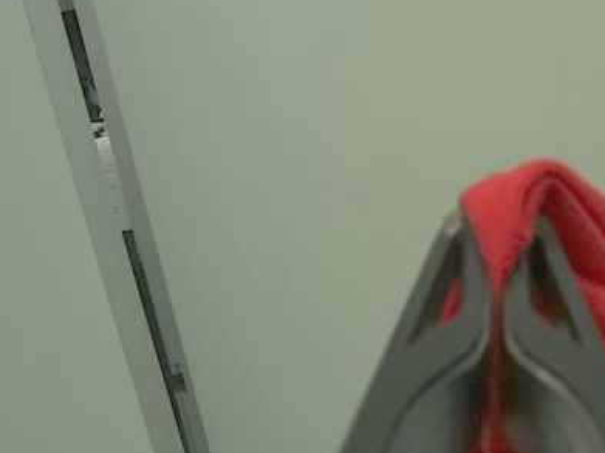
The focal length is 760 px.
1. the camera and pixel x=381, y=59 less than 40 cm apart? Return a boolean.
False
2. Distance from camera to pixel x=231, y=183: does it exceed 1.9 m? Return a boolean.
False
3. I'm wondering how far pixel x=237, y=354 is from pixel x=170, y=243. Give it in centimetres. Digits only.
14.0
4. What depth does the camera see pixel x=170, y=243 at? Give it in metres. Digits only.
0.865
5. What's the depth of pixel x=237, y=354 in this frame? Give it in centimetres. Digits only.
85.1
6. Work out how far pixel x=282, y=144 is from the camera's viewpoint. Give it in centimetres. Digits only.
76.3
